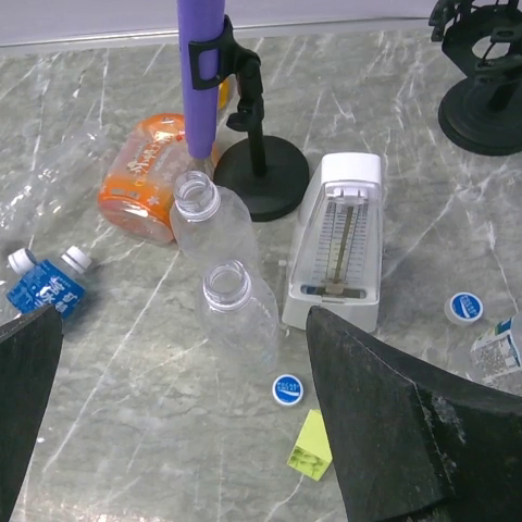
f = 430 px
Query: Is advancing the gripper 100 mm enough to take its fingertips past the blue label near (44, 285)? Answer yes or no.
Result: no
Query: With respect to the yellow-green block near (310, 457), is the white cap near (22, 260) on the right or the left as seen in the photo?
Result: left
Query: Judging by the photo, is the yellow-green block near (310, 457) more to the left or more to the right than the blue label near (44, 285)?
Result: right
